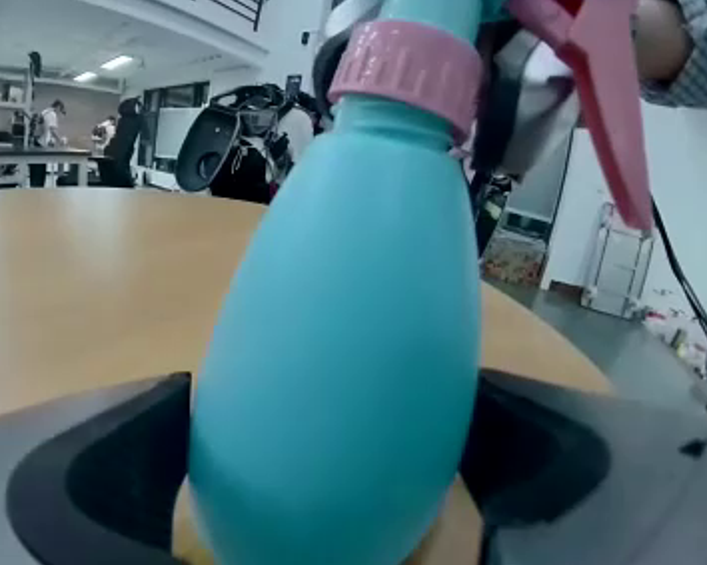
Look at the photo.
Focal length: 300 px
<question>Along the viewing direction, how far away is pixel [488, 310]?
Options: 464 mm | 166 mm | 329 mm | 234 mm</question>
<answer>329 mm</answer>
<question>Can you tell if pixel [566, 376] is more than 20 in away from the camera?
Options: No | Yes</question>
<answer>No</answer>
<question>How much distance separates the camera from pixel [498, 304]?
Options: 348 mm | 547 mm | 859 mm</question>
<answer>348 mm</answer>
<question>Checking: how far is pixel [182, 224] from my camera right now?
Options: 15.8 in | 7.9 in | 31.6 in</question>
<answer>15.8 in</answer>
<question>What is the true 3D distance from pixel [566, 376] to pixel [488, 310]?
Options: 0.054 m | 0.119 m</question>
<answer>0.119 m</answer>
